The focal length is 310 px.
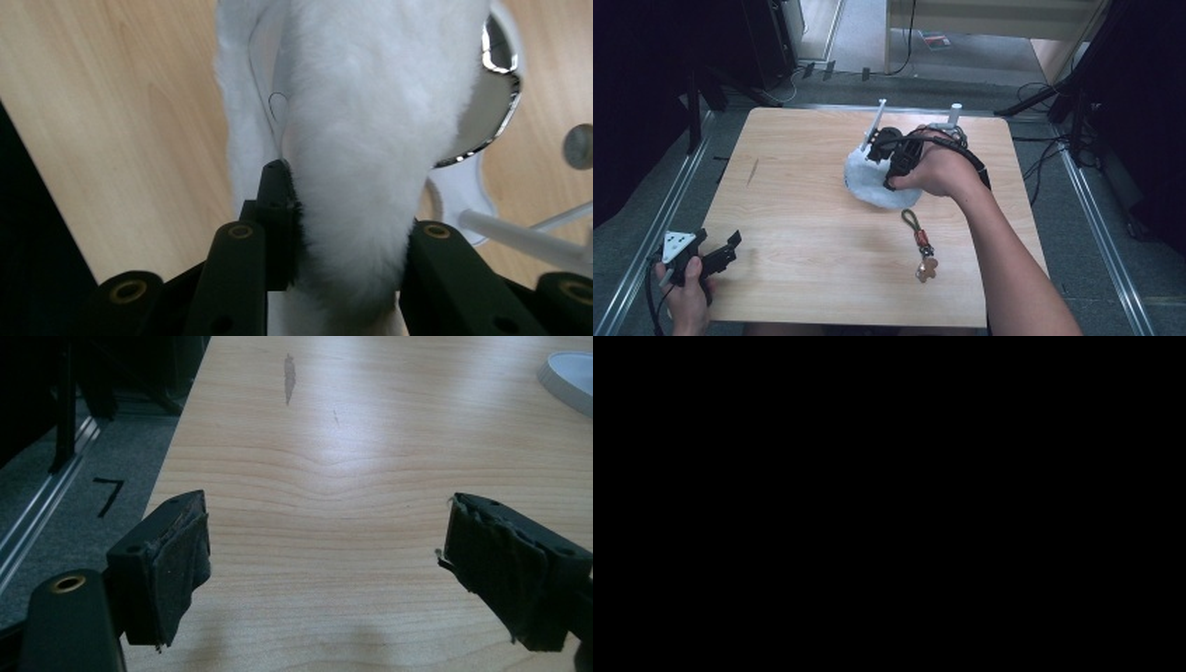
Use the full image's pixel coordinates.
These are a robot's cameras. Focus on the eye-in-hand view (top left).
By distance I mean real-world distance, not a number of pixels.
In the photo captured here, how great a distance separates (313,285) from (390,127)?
0.146 feet

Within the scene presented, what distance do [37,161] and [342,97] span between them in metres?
0.32

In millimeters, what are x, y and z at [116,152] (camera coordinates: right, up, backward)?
(-167, 15, -281)

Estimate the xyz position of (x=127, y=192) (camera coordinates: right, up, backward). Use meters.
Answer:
(-0.158, -0.023, -0.285)

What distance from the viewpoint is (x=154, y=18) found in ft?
0.90

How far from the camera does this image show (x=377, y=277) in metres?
0.07

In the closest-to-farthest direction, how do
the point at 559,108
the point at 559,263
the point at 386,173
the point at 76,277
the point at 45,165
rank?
the point at 386,173
the point at 559,263
the point at 45,165
the point at 559,108
the point at 76,277

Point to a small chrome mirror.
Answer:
[492,85]

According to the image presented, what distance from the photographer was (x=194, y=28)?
279 millimetres

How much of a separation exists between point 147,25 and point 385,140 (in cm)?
28.2

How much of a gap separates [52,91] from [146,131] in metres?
0.09

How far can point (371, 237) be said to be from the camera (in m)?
0.07

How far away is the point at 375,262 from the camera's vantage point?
7.3 centimetres

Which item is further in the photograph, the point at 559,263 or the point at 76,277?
the point at 76,277

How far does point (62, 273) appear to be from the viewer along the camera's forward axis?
1.297 feet

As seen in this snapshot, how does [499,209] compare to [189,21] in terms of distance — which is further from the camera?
[499,209]

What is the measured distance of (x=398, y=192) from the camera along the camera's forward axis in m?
0.07

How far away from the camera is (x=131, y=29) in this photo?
274 mm
